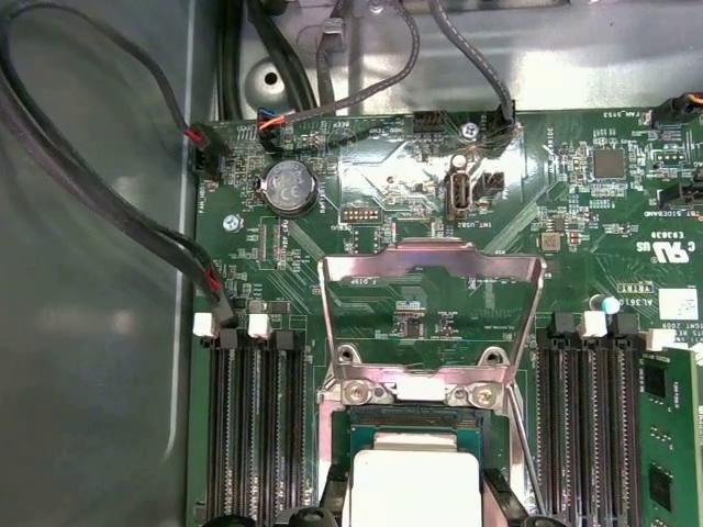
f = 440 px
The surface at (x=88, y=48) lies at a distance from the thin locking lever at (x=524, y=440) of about 187 millimetres.
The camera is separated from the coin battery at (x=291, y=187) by 170 millimetres.
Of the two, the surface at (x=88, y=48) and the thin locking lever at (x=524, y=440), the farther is the thin locking lever at (x=524, y=440).
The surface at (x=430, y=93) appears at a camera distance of 188 millimetres.
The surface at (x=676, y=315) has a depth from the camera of 158 millimetres.
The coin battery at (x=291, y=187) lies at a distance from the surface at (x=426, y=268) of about 61 millimetres.
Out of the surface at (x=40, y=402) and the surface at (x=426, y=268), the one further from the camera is the surface at (x=426, y=268).
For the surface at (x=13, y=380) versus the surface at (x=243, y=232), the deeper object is the surface at (x=243, y=232).
